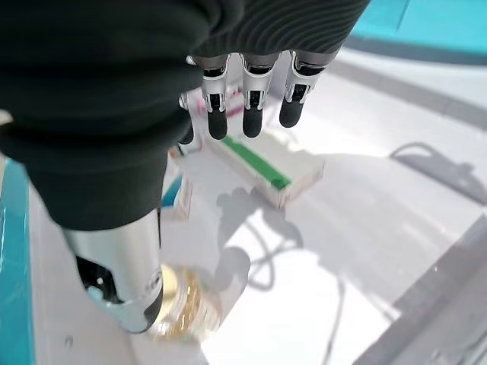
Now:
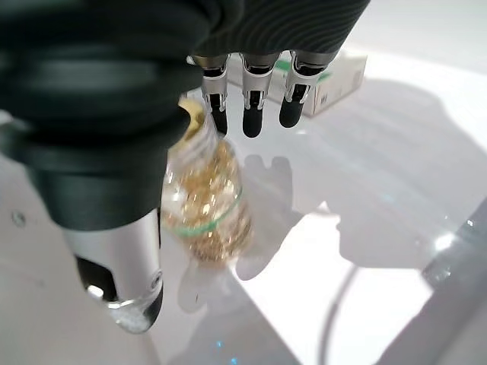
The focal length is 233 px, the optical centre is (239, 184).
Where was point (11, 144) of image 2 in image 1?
on the gripper
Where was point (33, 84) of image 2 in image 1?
on the gripper
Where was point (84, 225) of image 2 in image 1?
on the gripper
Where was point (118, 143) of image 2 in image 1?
on the gripper
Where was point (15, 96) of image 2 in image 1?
on the gripper
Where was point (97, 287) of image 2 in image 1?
on the gripper
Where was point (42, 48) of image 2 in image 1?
on the gripper
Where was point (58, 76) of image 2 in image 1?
on the gripper
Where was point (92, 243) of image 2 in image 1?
on the gripper
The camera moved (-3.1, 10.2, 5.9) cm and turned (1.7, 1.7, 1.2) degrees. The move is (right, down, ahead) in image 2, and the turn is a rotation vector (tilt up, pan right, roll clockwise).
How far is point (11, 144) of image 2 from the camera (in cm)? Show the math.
Match in image 1: it moves with the camera, so can't triangulate
Depth by eye ≈ 4.6 cm
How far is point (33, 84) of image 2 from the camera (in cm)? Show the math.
Match in image 1: it moves with the camera, so can't triangulate
Depth by eye ≈ 4.0 cm
